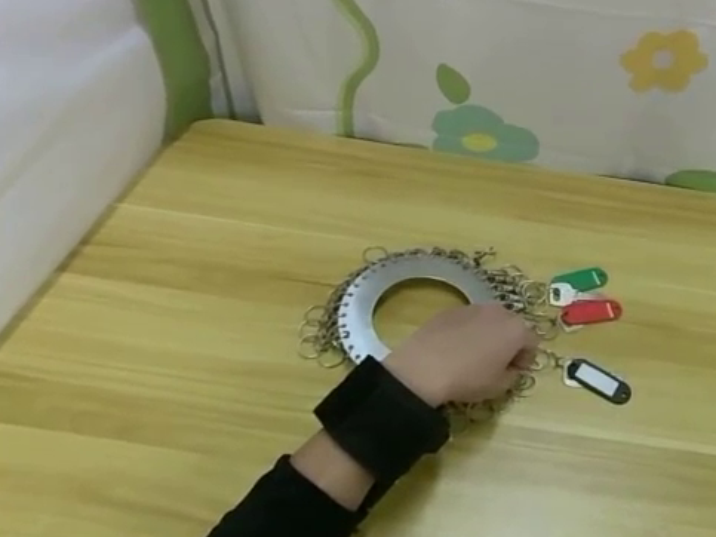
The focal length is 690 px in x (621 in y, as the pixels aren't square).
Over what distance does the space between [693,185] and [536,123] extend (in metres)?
0.190

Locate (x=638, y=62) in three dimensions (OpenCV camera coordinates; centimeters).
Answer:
(25.0, -20.6, 57.0)

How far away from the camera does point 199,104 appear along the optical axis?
2.625 feet

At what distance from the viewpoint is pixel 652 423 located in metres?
0.539

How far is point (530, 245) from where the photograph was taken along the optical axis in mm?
656

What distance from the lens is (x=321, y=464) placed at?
0.448 metres

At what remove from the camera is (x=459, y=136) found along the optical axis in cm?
72.9

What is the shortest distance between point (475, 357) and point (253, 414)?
0.199m

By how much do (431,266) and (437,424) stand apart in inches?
8.36

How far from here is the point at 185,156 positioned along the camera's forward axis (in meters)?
0.786

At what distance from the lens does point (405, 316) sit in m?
0.607

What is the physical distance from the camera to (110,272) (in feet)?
2.251

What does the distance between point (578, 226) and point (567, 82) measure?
6.36 inches

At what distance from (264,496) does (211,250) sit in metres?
0.283

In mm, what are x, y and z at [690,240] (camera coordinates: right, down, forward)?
(331, -24, 648)

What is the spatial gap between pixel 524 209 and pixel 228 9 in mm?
366

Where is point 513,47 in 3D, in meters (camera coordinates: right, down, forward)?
(0.138, -0.224, 0.602)

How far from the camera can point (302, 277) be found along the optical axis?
663 mm
